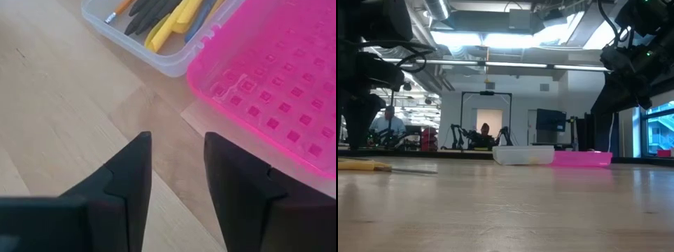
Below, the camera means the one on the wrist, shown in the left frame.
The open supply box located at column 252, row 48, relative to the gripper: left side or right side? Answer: right
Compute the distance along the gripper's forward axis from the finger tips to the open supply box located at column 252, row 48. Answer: 14.6 cm
